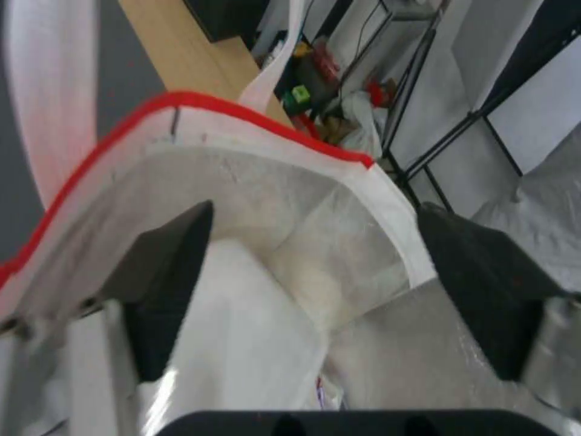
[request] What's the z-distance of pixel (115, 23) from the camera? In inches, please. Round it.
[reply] Relative to the camera, pixel (115, 23) sits at a depth of 20 inches.
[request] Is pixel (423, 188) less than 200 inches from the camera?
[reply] yes
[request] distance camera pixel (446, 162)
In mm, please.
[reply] From where the picture was taken, pixel (446, 162) is about 2446 millimetres away.
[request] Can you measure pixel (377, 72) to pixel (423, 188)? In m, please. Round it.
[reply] The vector from pixel (377, 72) to pixel (423, 188) has a length of 0.88 metres.
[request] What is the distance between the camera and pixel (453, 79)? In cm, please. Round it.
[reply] The estimated depth of pixel (453, 79) from the camera is 228 centimetres.
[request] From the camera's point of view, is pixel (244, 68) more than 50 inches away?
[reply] no
